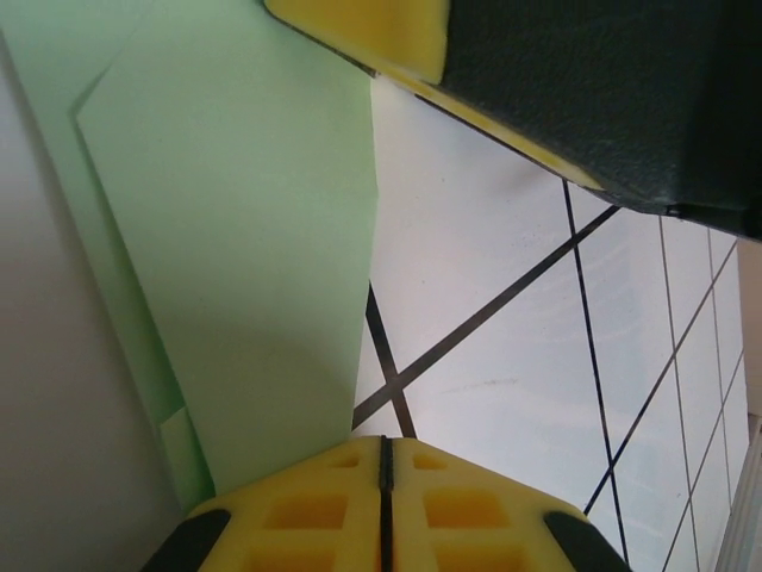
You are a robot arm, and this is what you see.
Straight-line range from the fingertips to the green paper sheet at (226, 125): 6.8 cm.
